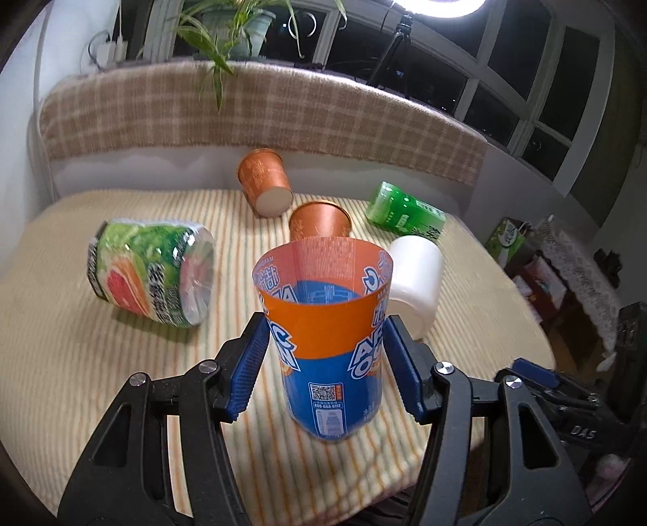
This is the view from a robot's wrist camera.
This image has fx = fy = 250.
Prompt: What's nearer the camera in this picture, point (x=343, y=154) or point (x=142, y=230)?
Response: point (x=142, y=230)

Prompt: What's nearer the camera in this picture, point (x=300, y=77) or point (x=415, y=182)?
Response: point (x=300, y=77)

Prompt: What's nearer the camera in this picture, point (x=173, y=300) or point (x=246, y=198)?
Response: point (x=173, y=300)

Prompt: How long would a straight line from point (x=415, y=182) to point (x=142, y=230) be, in mm?
Response: approximately 497 millimetres

Prompt: What's the range from the camera to point (x=395, y=191), in mm?
Response: approximately 353 millimetres

Prompt: Estimate the real-world distance between point (x=246, y=198) and point (x=300, y=77). Report lengths in mm.
Response: approximately 201 millimetres

